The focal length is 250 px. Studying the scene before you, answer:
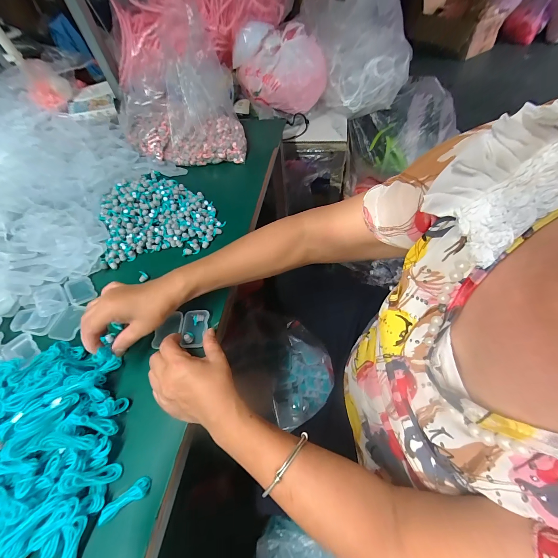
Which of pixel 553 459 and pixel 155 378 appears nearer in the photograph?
pixel 553 459

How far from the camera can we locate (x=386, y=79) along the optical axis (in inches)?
28.70

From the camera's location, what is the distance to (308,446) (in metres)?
0.264

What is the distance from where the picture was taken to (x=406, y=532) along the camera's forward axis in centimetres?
20.1

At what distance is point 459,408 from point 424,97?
89.0 centimetres

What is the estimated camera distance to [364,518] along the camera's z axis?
0.215 metres

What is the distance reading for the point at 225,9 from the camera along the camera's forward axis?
0.649 m

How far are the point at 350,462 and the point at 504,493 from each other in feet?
0.428

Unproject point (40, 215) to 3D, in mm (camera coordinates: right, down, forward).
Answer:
(-472, -125, 501)

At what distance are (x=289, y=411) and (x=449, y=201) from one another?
62.4cm

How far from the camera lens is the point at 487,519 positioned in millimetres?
174

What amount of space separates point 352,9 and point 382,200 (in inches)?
28.99

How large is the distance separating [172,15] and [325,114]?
48.4cm

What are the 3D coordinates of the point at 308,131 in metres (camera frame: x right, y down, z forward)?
(0.093, -0.471, 0.811)

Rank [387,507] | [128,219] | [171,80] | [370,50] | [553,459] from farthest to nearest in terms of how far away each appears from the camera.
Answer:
[370,50] > [171,80] > [128,219] > [387,507] > [553,459]

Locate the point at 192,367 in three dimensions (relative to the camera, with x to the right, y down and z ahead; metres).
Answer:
(-0.099, 0.101, 0.289)

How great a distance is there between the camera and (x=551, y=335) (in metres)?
0.151

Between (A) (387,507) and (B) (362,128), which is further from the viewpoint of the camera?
(B) (362,128)

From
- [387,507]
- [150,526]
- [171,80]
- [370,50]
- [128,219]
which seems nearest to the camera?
[387,507]

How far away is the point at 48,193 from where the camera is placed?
53.5 cm

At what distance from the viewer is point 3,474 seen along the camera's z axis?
26.2 cm

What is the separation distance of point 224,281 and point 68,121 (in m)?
0.740

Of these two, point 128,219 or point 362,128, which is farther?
point 362,128
